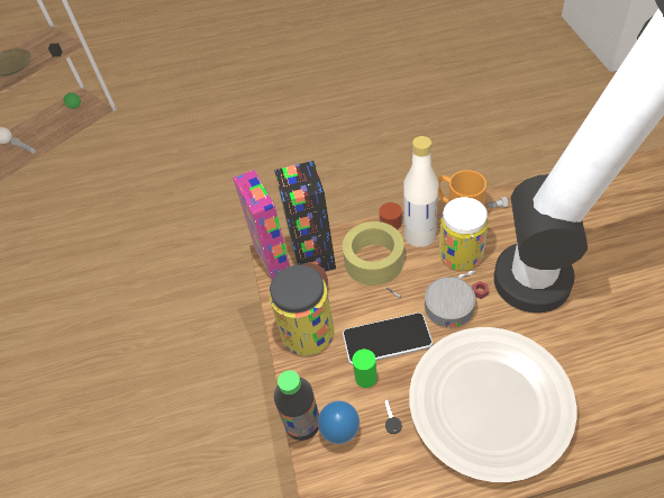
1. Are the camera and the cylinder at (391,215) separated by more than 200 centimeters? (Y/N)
N
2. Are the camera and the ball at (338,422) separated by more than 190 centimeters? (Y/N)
N
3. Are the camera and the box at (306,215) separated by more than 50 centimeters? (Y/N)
Y
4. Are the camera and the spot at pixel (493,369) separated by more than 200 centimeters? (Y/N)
N
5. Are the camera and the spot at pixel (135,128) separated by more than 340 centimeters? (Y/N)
N
